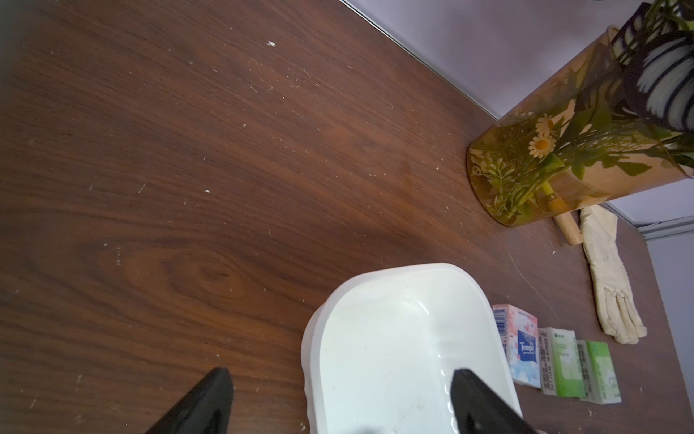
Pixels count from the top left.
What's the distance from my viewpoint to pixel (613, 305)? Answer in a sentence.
The camera is separated from pixel (613, 305) by 43.2 centimeters.

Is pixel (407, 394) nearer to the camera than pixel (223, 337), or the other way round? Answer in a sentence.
The nearer to the camera, of pixel (223, 337) and pixel (407, 394), is pixel (223, 337).

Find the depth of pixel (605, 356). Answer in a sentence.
The camera is separated from pixel (605, 356) by 34.1 centimeters.

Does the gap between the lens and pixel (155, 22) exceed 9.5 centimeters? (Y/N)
Y

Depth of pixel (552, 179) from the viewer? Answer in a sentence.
The estimated depth of pixel (552, 179) from the camera is 28.9 centimeters.

